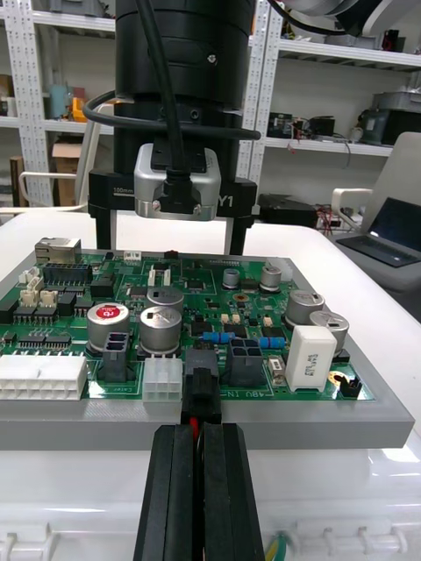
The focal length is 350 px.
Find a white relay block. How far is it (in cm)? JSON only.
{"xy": [310, 357], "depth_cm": 12.8}
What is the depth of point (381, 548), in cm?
14.1
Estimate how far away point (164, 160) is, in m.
0.165
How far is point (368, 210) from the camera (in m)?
1.684
